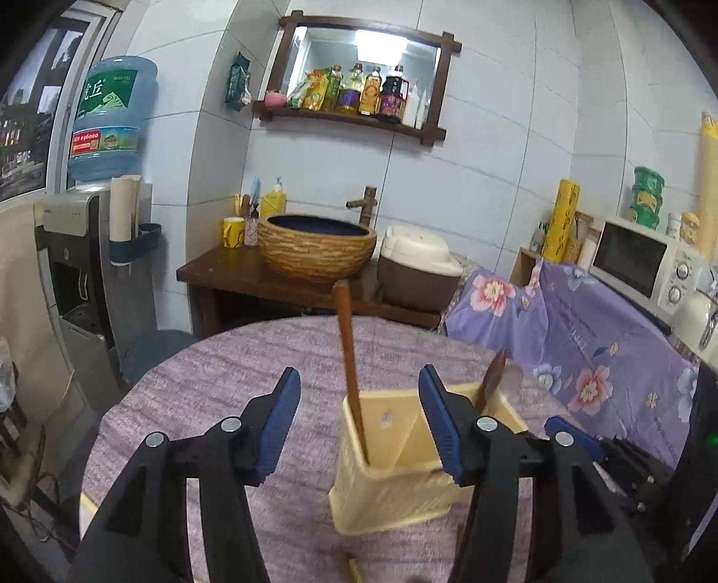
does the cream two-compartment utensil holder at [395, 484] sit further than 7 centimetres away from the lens yes
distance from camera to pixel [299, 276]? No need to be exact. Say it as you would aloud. seventy-six centimetres
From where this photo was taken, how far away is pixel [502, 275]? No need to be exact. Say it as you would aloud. one hundred nineteen centimetres
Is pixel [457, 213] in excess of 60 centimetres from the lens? yes
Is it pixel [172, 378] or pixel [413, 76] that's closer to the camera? pixel [172, 378]
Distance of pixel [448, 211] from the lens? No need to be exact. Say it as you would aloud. one hundred eight centimetres
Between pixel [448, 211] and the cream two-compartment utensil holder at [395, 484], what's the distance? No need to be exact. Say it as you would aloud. one hundred eleven centimetres
